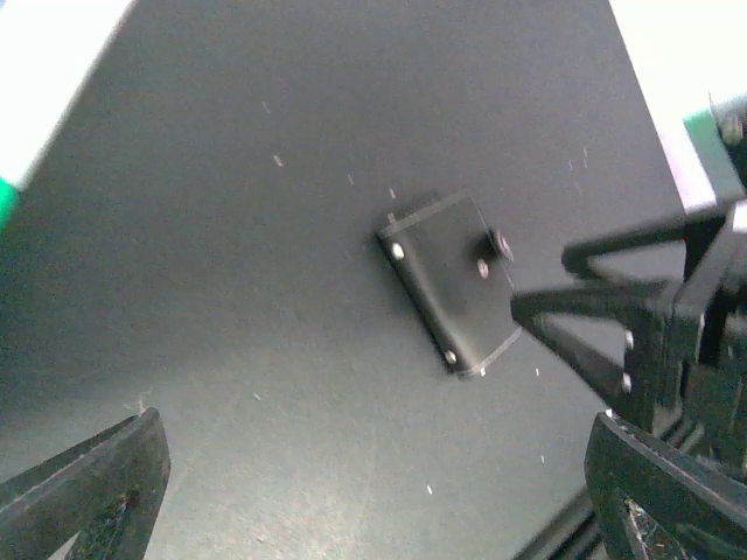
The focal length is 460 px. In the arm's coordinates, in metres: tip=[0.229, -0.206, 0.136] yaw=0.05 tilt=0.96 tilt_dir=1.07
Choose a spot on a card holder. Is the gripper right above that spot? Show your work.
Card holder: pixel (449, 280)
Going straight down, the gripper lands at: (200, 438)
Gap right in the image ~ 0.132 m
Gap up in the image ~ 0.094 m
Image right, in the arm's axes = (cos(yaw), sin(yaw)) = (cos(0.05), sin(0.05)) = (0.999, 0.050)
Image up, in the arm's axes = (-sin(yaw), cos(yaw)) = (-0.050, 0.999)
Move = gap right * image right + gap up * image up = 0.132 * (0.999, 0.050) + 0.094 * (-0.050, 0.999) = (0.127, 0.101) m
New position = tip + move = (0.229, -0.206) + (0.127, 0.101) = (0.356, -0.105) m
Length of the move = sqrt(0.127**2 + 0.101**2) = 0.162 m
Lined up (within 0.02 m)? 0.162 >= 0.02, so no
